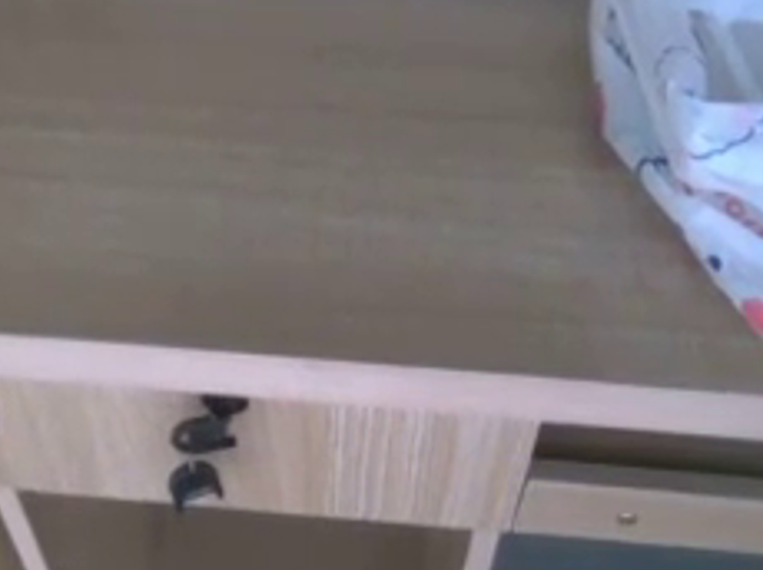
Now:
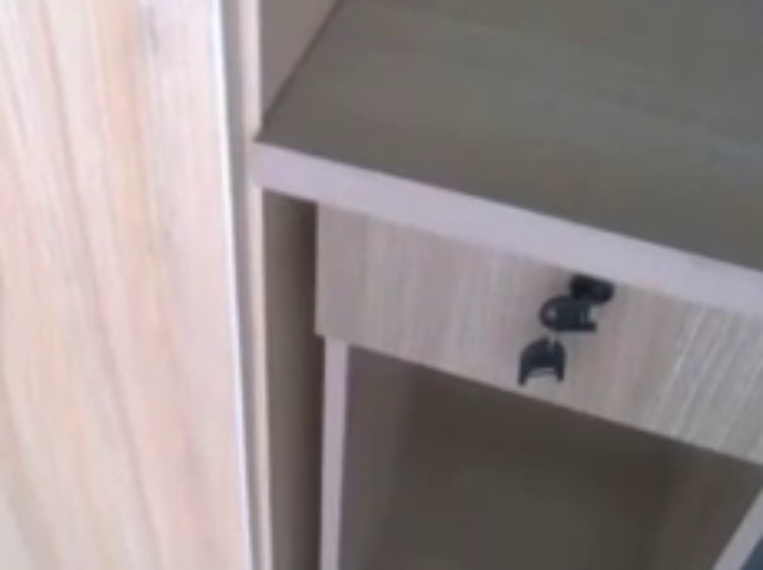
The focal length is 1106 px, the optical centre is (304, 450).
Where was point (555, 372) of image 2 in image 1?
[214, 490]
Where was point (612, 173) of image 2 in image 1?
[211, 279]
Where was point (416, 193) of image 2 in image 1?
[0, 344]
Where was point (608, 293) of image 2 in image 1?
[243, 405]
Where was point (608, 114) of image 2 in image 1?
[204, 209]
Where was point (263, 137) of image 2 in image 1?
out of view
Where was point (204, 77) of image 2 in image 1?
out of view
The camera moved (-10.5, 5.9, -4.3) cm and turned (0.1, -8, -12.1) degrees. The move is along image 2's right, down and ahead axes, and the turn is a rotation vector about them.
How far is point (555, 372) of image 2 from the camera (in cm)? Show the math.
Match in image 1: (214, 490)
Lens distortion: small
With the camera's turn undone = (214, 490) rotated by (-0.1, 8, 12.1) degrees = (361, 488)
Shift in x = 361 − 555 = -194 px
Pixels from centre = 361 − 304 = 57 px
Depth = (focal length × move right − pixels from centre × move ahead) / shift = (1106 × (-10.5) − 57 × (-4.3)) / (-194) = (-11613 − (-245.1)) / (-194) = -11367.9 / (-194) = 58.6 cm
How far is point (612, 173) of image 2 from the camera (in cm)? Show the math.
Match in image 1: (211, 279)
Lens distortion: small
With the camera's turn undone = (211, 279) rotated by (-0.1, 8, 12.1) degrees = (402, 281)
Shift in x = 402 − 612 = -210 px
Pixels from centre = 402 − 304 = 98 px
Depth = (focal length × move right − pixels from centre × move ahead) / shift = (1106 × (-10.5) − 98 × (-4.3)) / (-210) = (-11613 − (-421.4)) / (-210) = -11191.6 / (-210) = 53.3 cm
